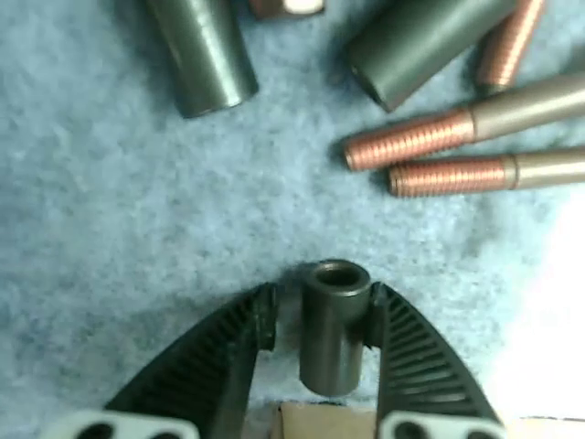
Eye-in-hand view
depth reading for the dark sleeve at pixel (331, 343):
4.1 inches
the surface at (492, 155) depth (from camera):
4.0 inches
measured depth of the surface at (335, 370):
4.3 inches
